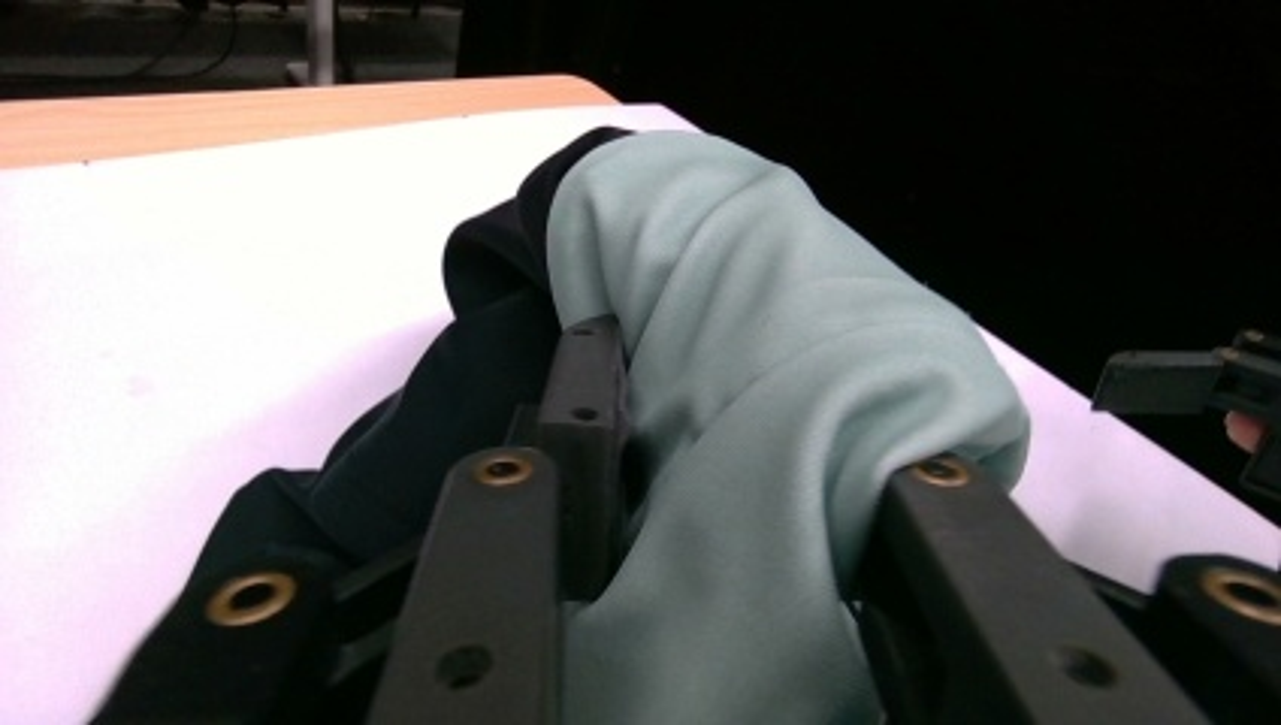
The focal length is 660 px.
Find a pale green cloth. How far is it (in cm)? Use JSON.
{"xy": [817, 373], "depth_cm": 8.0}
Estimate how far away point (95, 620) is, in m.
0.170
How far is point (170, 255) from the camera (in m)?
0.270
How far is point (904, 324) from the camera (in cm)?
8.5
